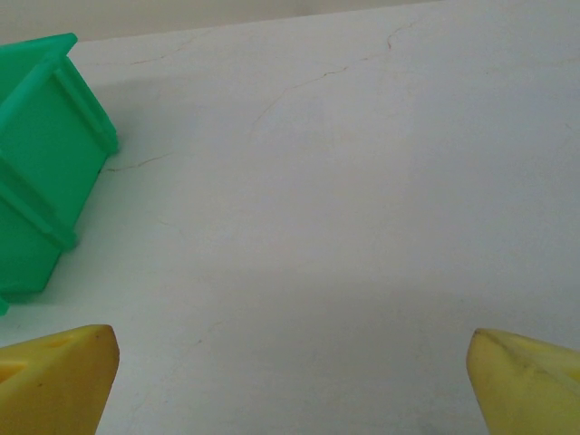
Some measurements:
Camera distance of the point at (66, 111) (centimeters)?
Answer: 23.5 cm
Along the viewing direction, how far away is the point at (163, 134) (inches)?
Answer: 11.2 in
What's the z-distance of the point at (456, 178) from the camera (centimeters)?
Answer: 20.6 cm
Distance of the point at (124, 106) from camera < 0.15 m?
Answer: No
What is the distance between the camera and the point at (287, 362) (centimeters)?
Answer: 15.9 cm
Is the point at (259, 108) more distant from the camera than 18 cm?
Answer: Yes
